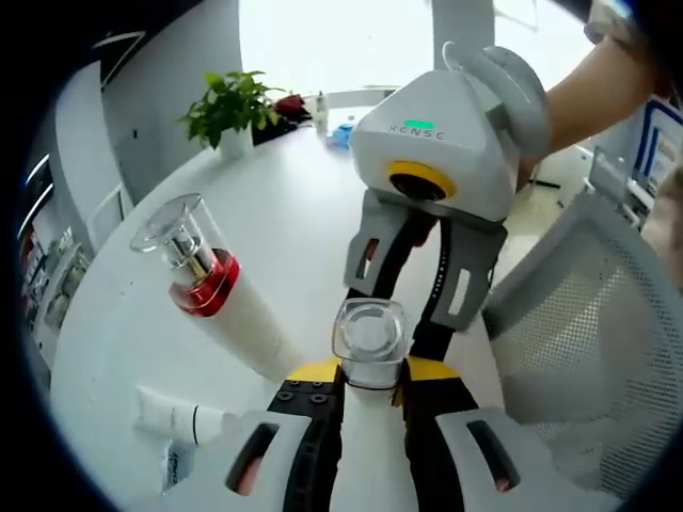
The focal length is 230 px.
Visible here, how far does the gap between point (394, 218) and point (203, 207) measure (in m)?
0.102

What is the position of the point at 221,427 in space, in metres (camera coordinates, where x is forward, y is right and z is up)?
(0.116, -0.115, -0.132)

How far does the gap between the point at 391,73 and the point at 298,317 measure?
84.78 inches

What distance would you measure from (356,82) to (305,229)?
6.457 ft

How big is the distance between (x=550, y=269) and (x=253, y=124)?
2.985 feet

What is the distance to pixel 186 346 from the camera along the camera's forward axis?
0.628 feet

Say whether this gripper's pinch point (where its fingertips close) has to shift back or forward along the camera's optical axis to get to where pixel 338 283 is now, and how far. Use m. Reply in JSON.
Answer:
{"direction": "forward", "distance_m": 0.128}

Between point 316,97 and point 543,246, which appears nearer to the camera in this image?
point 543,246

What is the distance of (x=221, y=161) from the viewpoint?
27.23 inches

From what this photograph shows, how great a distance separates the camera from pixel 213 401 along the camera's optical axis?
0.152m

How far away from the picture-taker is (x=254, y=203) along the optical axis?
40.2 cm

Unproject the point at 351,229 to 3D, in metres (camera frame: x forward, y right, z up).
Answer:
(0.319, -0.018, 0.046)

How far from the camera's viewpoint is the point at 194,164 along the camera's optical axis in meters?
0.778

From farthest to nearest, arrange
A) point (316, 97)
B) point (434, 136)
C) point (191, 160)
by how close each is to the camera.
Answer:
1. point (316, 97)
2. point (191, 160)
3. point (434, 136)

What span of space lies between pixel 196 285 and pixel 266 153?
2.439 feet

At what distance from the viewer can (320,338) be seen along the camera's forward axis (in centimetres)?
20.5

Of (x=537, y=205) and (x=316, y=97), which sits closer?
(x=316, y=97)

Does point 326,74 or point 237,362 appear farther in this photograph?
point 326,74

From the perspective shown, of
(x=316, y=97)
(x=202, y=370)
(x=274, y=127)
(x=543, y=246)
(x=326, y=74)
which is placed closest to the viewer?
(x=543, y=246)

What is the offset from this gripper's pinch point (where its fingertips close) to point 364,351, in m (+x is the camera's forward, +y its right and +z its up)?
(-0.038, 0.003, 0.015)

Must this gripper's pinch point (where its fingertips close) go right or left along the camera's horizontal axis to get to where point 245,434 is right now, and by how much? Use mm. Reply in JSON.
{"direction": "left", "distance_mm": 32}

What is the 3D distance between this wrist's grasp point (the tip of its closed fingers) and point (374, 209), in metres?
0.083

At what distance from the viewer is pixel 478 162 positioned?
61 millimetres

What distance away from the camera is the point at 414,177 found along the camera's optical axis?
0.077 metres

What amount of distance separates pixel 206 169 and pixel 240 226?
59.3 centimetres

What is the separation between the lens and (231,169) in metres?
0.593

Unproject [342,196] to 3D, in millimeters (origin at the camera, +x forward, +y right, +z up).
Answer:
(387, -40, 116)
